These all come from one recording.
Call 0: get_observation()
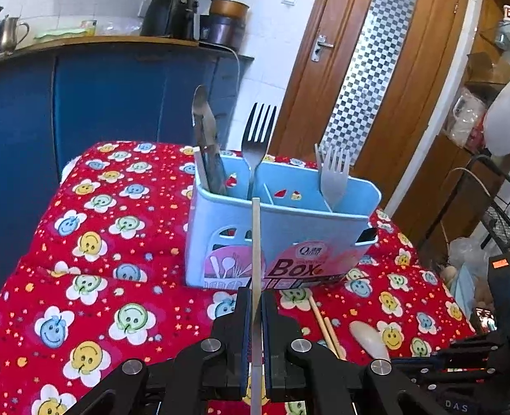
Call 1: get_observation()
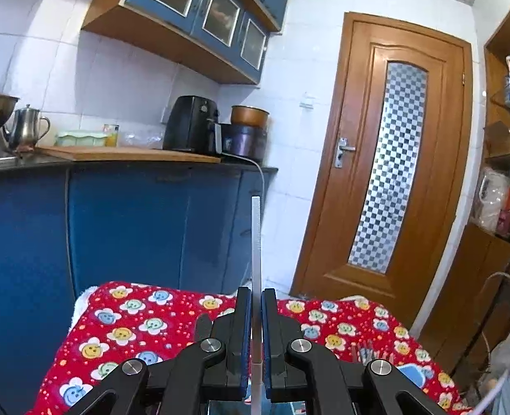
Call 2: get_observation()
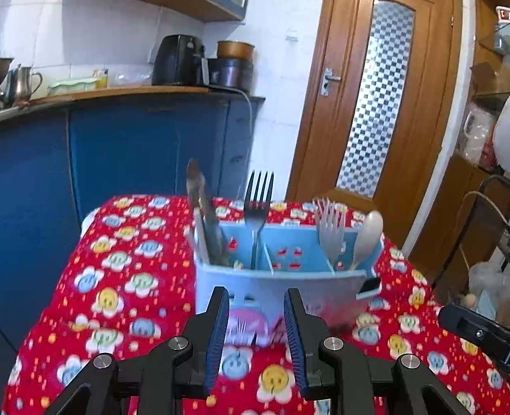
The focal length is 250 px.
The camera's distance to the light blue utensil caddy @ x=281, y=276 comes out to nineteen centimetres.
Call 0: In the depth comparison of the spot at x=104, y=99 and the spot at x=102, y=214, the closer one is the spot at x=102, y=214.
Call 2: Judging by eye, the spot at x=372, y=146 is one hundred forty centimetres from the camera.
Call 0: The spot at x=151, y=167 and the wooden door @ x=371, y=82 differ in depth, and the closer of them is the spot at x=151, y=167.
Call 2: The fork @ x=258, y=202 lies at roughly twenty-three centimetres from the camera.
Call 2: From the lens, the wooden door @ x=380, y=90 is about one hundred twenty-six centimetres away.
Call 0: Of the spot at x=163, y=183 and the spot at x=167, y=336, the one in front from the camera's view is the spot at x=167, y=336.
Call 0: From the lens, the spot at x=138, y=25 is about seventy-seven centimetres away.
